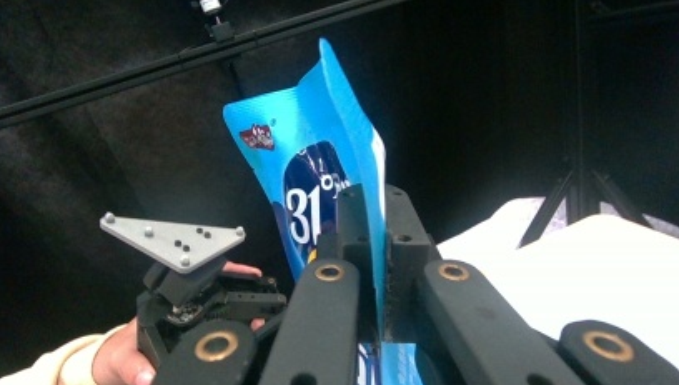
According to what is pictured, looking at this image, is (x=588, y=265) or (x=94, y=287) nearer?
(x=588, y=265)

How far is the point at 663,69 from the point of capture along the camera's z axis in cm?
97.8

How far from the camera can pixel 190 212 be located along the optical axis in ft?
3.504

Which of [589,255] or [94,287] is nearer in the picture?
[589,255]

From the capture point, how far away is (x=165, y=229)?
0.754 feet

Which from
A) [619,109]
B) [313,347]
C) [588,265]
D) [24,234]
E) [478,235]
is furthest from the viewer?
[478,235]

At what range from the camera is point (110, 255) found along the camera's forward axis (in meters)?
1.035

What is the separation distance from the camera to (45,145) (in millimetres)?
903

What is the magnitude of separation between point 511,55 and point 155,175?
1.198 metres

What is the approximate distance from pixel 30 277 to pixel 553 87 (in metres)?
1.669

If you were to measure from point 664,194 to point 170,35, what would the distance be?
149.3cm

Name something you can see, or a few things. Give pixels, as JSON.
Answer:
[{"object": "bag", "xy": [320, 172]}]

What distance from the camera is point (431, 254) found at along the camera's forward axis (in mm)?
80

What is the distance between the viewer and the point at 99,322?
1092 mm

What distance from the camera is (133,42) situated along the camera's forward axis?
2.923 feet

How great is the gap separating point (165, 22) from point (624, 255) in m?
1.031

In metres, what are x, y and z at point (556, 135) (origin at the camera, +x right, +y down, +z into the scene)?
(0.750, -0.195, 1.243)

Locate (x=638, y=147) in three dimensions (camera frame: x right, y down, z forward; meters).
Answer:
(0.920, -0.138, 1.106)
